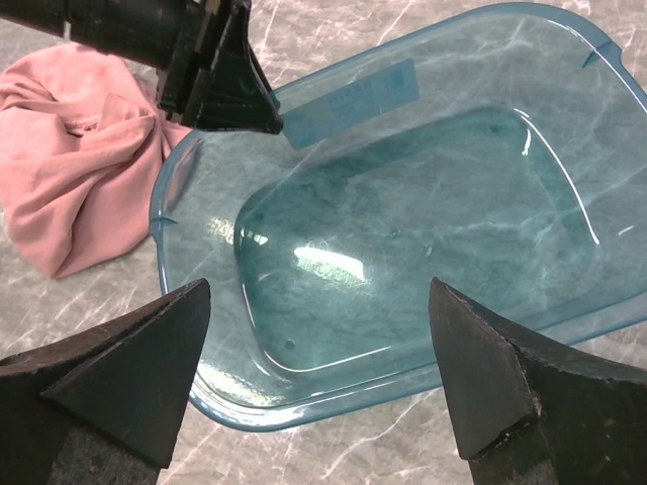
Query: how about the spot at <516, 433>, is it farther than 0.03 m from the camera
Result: yes
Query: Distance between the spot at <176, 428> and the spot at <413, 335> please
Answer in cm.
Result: 23.6 cm
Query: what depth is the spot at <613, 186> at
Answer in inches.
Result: 12.6 in
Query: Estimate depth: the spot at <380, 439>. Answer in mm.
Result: 306 mm
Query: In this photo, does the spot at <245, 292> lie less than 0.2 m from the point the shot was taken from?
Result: no
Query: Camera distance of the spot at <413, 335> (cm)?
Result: 32.3 cm
